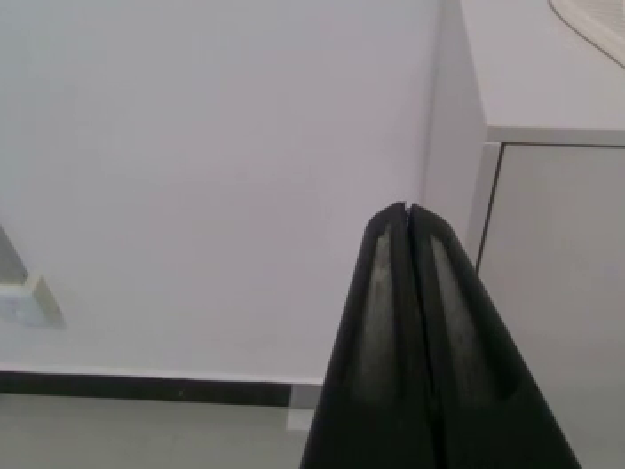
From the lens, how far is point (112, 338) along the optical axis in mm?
743

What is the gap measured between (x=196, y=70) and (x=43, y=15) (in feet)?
0.40

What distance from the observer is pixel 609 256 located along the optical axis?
10.78 inches

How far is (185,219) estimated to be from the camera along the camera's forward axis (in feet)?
1.96

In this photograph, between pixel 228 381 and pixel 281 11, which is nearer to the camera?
pixel 281 11

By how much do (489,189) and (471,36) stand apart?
9.0 cm

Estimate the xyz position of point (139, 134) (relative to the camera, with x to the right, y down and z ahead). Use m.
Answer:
(-0.156, -0.090, 0.538)

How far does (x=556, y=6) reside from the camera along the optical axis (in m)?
0.31

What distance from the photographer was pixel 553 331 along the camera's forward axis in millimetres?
315

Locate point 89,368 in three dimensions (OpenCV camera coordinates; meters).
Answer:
(-0.297, 0.180, 0.791)

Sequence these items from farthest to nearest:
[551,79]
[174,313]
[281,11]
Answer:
[174,313], [281,11], [551,79]

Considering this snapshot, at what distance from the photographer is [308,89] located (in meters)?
0.49

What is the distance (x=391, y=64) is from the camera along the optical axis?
1.543 feet

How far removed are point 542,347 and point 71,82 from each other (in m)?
0.43

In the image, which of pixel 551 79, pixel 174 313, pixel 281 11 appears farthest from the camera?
pixel 174 313

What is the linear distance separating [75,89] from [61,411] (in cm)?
49.9

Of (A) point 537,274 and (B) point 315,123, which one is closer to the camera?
(A) point 537,274

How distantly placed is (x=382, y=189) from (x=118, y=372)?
46.4 centimetres

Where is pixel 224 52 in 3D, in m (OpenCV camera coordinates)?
(-0.071, -0.148, 0.481)

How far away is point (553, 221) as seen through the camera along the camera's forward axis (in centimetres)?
26.0

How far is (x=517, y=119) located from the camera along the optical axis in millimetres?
232

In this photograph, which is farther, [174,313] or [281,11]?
[174,313]

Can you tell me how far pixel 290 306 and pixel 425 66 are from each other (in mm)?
325
